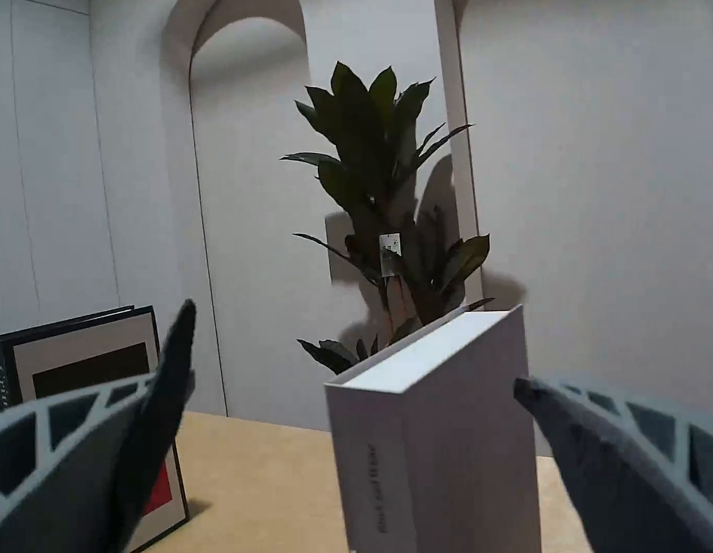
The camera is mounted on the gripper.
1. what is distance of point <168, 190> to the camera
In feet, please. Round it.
Roughly 7 ft from the viewpoint.
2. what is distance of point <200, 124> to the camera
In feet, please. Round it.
Roughly 7 ft from the viewpoint.
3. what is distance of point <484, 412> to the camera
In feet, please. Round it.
Roughly 1 ft from the viewpoint.
